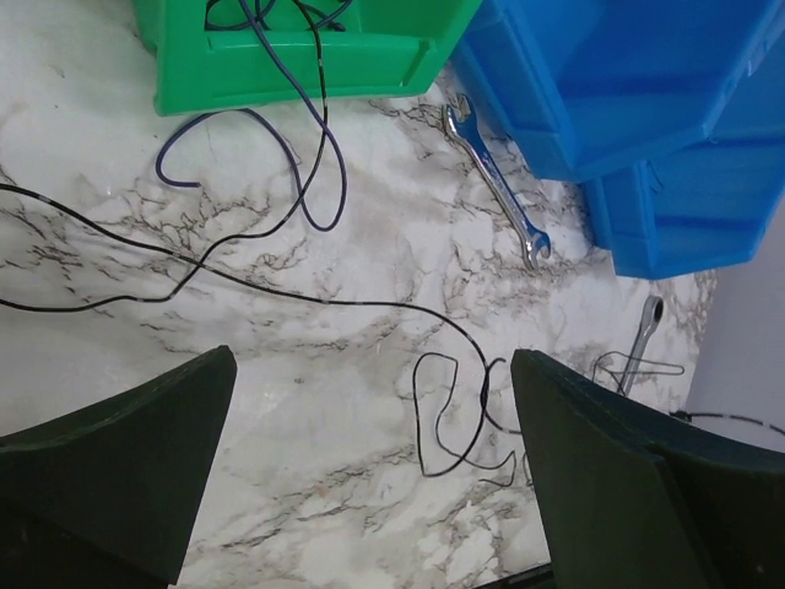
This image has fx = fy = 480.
how much to nudge the hand left or right for the small wrench at 461,129
(A) right 5 centimeters
(B) left 5 centimeters
A
is it lined up with the green bin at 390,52 within 2 centimeters or not
(A) Yes
(B) No
B
